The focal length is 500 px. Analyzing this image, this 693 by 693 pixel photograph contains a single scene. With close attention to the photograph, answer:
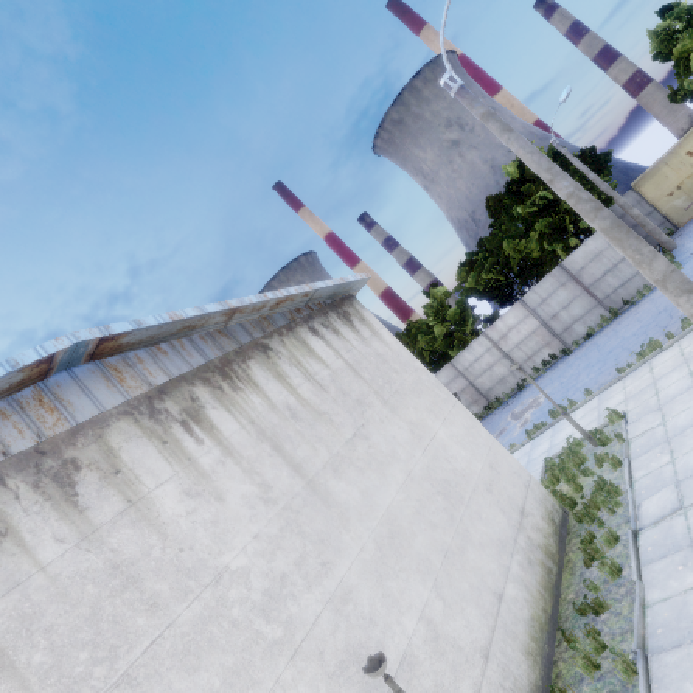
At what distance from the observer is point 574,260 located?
26.4m

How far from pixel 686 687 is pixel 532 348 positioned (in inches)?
909

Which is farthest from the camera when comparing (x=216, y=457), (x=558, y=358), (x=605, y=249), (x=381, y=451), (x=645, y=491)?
(x=558, y=358)

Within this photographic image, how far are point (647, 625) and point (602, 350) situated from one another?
16.6 metres

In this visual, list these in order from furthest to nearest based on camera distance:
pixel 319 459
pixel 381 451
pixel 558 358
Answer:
pixel 558 358
pixel 381 451
pixel 319 459

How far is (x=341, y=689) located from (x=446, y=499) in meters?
4.63

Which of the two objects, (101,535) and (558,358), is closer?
(101,535)

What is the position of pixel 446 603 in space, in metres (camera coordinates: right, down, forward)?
(1.65, 4.29, 8.32)

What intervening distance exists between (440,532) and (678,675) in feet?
12.5

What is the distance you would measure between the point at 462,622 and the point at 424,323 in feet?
91.5

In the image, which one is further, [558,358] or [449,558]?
[558,358]

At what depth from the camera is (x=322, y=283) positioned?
38.7 ft

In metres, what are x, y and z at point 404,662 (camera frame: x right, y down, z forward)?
(0.81, 4.52, 7.08)

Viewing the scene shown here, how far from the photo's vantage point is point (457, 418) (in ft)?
41.6

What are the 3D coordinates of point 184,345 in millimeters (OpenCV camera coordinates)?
(-2852, -4, 8543)

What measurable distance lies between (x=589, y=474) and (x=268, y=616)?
10372mm

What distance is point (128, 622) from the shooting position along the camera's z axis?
528cm

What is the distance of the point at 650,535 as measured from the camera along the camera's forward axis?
9848 mm

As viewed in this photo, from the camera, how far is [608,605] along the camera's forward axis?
902 cm

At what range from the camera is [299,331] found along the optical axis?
1097 centimetres

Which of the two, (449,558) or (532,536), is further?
(532,536)

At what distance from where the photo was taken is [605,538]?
10433 mm

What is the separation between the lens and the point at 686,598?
796cm
